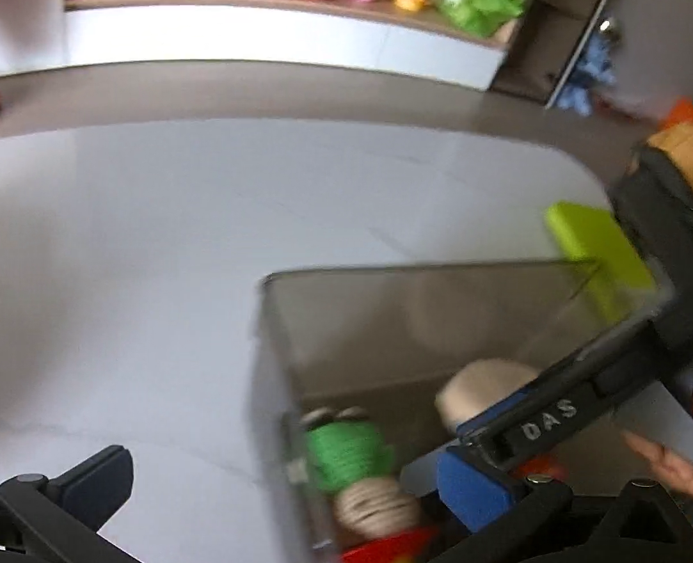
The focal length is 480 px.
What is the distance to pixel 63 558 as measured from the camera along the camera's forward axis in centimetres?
5.7

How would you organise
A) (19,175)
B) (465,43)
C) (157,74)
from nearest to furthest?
(19,175) < (157,74) < (465,43)

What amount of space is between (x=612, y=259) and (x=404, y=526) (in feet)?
2.01

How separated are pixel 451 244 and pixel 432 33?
5.273 feet

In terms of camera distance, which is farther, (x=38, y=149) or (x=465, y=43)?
(x=465, y=43)

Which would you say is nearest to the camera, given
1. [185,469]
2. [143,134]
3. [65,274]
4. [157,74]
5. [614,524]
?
[614,524]

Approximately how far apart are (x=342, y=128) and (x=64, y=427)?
558 mm

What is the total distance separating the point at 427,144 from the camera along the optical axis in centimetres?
74.4

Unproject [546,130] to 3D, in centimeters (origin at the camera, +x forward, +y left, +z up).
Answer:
(211.3, -97.8, 74.4)

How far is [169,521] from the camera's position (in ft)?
0.99

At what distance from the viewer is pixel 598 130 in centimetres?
245.7

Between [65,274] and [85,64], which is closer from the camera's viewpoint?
[65,274]

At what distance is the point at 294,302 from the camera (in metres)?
0.27

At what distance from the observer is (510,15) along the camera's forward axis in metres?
1.81

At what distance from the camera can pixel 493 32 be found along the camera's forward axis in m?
1.96

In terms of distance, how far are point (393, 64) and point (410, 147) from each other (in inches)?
54.50

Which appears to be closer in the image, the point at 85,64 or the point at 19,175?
the point at 19,175

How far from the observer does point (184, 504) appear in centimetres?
31.4

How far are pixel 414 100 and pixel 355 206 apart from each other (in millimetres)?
1413

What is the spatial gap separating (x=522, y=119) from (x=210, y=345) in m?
2.10

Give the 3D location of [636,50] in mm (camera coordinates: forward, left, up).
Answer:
(2373, -1869, 1502)

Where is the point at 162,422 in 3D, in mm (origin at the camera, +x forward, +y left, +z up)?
(350, 145, -111)

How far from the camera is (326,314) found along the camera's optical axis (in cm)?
28.6
